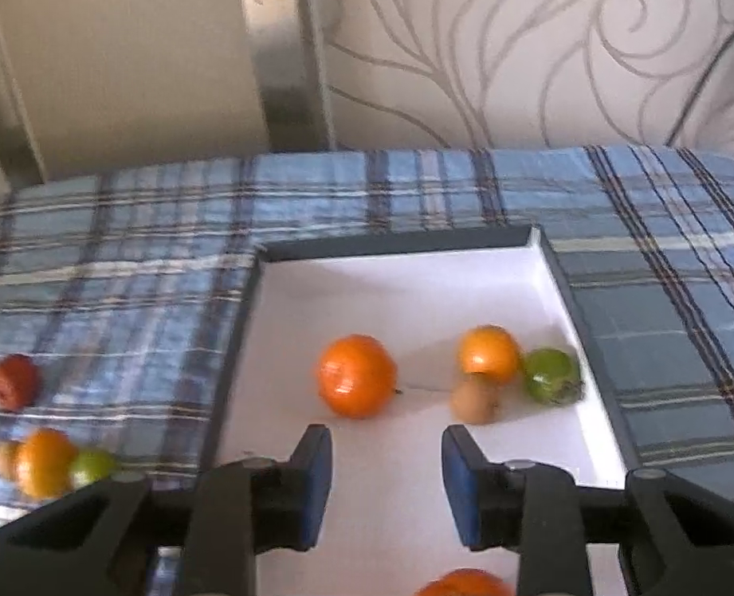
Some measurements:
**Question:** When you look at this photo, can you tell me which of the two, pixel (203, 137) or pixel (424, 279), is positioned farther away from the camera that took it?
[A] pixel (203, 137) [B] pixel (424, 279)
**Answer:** A

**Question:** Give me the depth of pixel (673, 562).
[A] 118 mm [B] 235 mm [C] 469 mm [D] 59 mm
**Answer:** D

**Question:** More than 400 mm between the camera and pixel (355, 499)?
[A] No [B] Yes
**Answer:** A

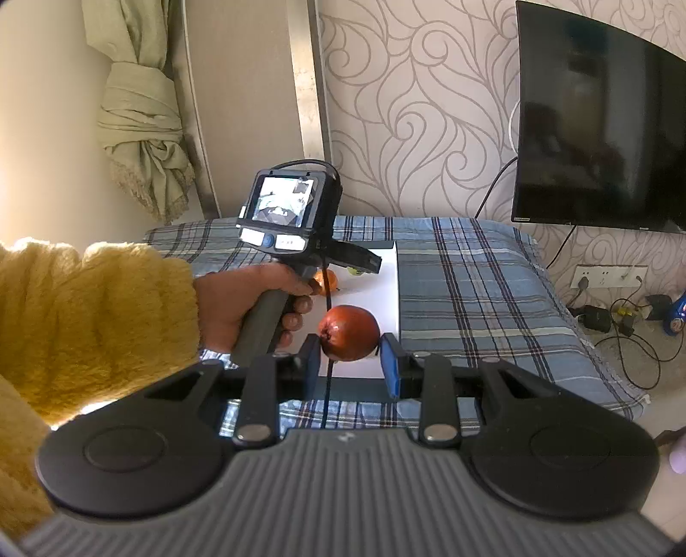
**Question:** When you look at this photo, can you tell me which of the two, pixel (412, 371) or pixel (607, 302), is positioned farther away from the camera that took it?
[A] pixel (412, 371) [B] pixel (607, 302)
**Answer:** B

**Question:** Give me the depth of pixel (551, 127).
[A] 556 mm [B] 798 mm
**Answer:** A

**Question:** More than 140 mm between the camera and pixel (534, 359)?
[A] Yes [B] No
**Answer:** A

